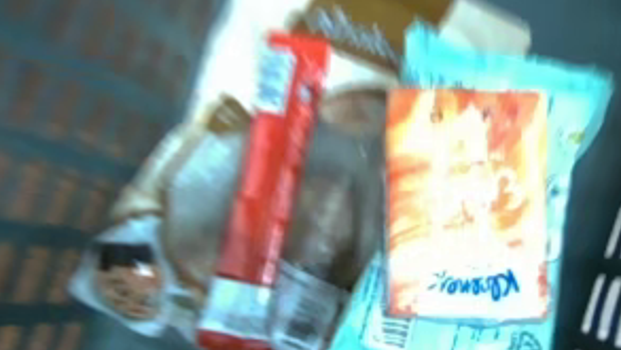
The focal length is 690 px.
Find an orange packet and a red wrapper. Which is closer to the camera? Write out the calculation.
Orange packet: at (463, 134), depth ≈ 22.5 cm
Red wrapper: at (232, 325), depth ≈ 31.8 cm
Comparison: 22.5 < 31.8
Answer: orange packet
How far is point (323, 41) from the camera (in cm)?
34.8
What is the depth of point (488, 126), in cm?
22.4
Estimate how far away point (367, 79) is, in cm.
34.6
